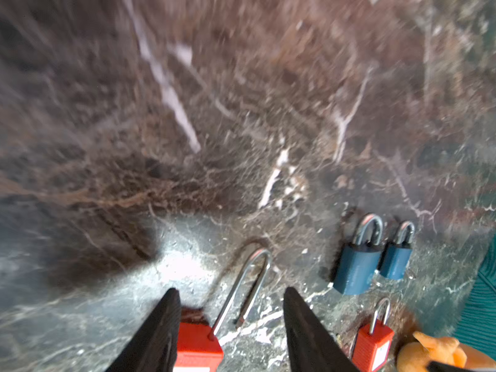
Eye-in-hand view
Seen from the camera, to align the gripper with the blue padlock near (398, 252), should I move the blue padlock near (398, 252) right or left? left
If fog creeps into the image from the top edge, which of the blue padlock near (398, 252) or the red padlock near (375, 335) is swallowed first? the blue padlock
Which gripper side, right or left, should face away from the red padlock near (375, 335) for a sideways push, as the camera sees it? left
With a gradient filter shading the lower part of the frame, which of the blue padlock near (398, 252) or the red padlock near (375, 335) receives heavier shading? the red padlock
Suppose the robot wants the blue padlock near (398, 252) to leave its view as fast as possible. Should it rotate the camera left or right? left
